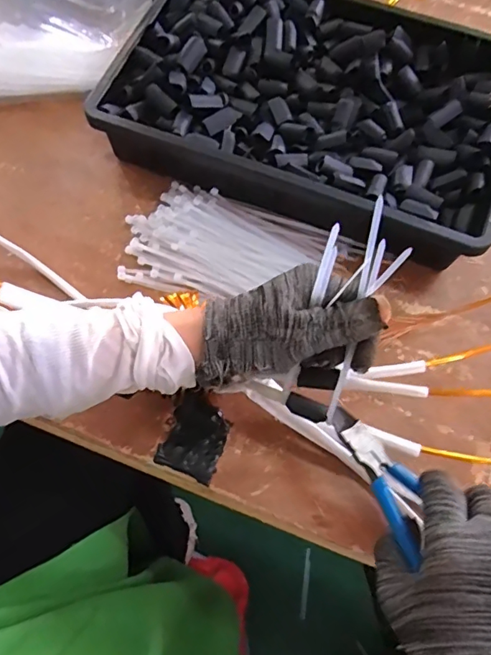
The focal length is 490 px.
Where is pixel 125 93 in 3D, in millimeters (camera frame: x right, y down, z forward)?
(-112, -216, 466)

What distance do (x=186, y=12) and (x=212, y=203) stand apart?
0.654 ft

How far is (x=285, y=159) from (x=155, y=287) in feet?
0.536

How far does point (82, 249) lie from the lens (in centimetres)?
45.7

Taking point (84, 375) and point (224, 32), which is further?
point (224, 32)

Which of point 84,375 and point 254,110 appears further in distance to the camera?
point 254,110

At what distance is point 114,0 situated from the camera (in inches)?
21.63

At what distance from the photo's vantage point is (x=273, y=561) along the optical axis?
993 mm

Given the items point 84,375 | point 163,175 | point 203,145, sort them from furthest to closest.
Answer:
point 163,175 > point 203,145 > point 84,375

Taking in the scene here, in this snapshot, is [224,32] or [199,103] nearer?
[199,103]

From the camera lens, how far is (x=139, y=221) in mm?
459

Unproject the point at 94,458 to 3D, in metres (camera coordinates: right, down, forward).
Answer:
(-0.172, 0.150, 0.541)

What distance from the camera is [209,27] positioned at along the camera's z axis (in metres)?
0.490

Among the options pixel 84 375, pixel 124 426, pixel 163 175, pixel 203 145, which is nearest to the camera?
pixel 84 375

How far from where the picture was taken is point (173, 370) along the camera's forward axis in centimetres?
30.8

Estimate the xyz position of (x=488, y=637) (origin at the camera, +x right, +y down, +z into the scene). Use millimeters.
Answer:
(119, 152, 233)

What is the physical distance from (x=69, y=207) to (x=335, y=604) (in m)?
0.928

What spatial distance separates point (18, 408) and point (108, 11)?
447 mm

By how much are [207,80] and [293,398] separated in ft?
1.042

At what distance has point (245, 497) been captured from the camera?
1.217 ft

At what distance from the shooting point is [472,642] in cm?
23.4

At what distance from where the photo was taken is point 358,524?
0.369 meters

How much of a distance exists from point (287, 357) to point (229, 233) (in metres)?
0.191
